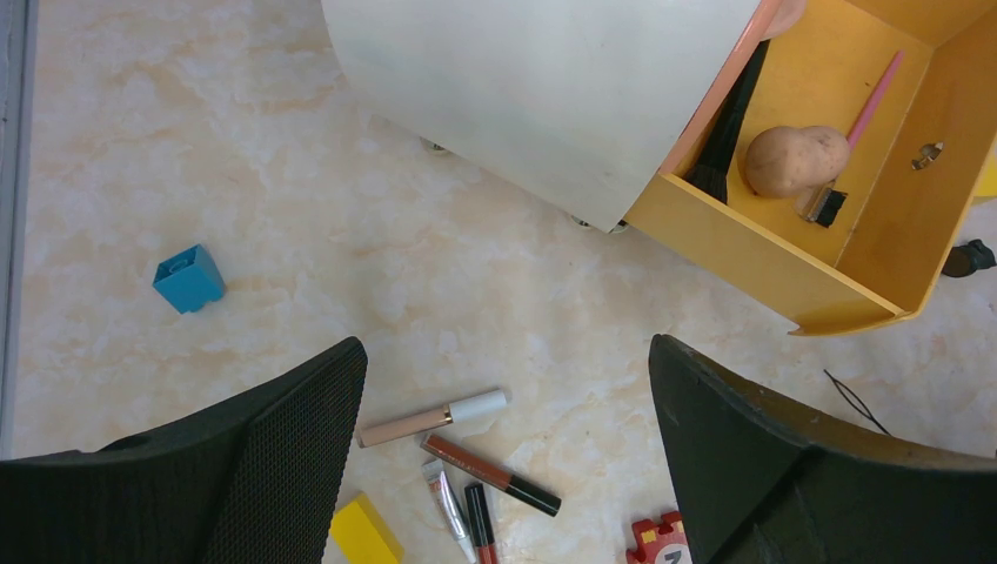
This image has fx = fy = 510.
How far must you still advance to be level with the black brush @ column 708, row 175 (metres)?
0.146
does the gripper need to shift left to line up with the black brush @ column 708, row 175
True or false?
False.
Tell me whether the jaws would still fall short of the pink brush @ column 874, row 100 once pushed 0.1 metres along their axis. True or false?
True.
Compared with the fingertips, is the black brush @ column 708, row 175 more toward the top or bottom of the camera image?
Top.
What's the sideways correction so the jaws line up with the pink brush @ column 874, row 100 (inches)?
right: 8.8
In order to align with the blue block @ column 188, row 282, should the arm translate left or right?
left
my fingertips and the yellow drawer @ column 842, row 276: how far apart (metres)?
0.158
